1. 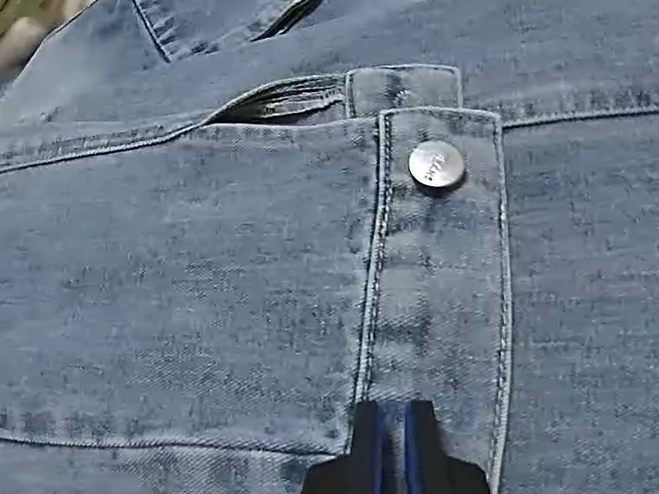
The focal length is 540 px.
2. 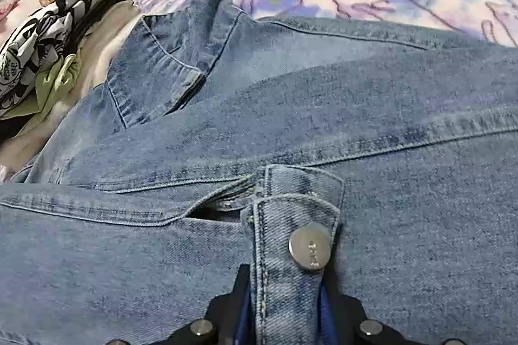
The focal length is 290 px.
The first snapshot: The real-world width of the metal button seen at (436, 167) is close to 0.017 meters.
